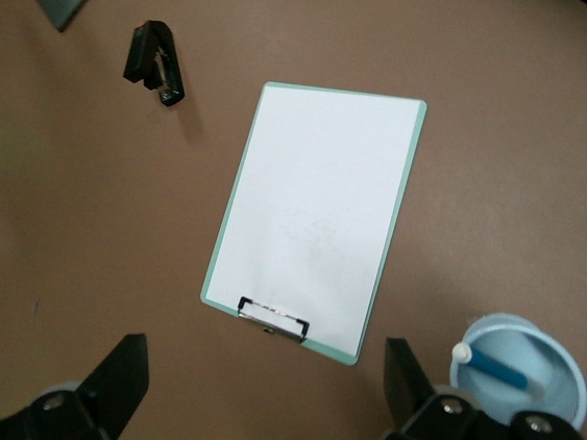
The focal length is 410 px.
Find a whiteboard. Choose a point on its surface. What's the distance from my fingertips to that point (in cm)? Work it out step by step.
Where the fingertips would meet: at (269, 346), depth ≈ 16.4 cm
Whiteboard: at (301, 245), depth ≈ 48.8 cm
Forward = object depth - fingertip depth = 48.8 - 16.4 = 32.4 cm
Right of the fingertips ≈ 1.7 cm
Down from the fingertips ≈ -0.5 cm
Total distance = √(forward² + right² + down²) = √(32.4² + 1.7² + (-0.5)²) = 32.4 cm
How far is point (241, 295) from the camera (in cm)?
50.9
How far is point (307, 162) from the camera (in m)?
0.507
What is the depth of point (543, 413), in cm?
9.8
